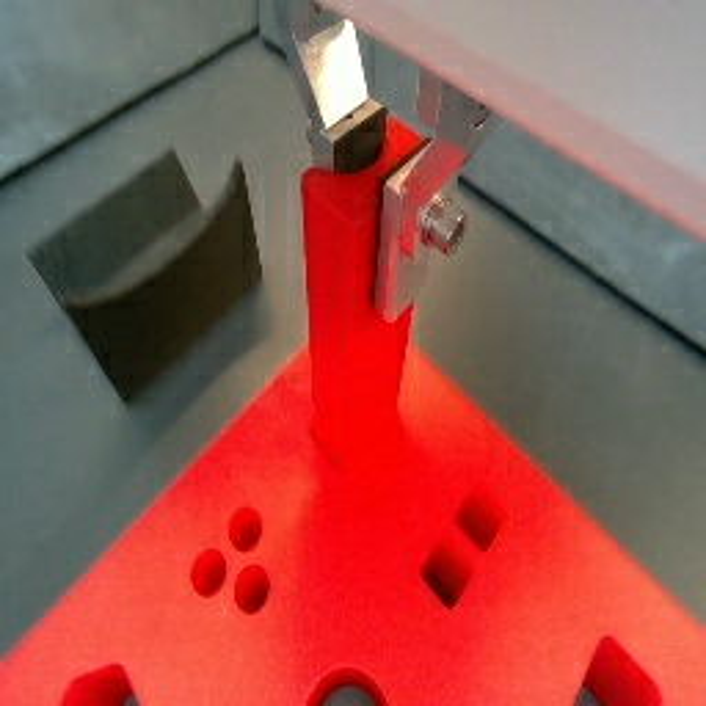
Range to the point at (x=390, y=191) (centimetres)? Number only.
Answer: 11.2
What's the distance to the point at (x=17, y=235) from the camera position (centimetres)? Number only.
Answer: 35.2
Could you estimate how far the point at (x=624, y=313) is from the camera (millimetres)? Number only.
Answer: 309
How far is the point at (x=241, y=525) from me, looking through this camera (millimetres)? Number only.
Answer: 201
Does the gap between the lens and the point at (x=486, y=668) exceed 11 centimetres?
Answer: yes
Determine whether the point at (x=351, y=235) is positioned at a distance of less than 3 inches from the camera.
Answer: no
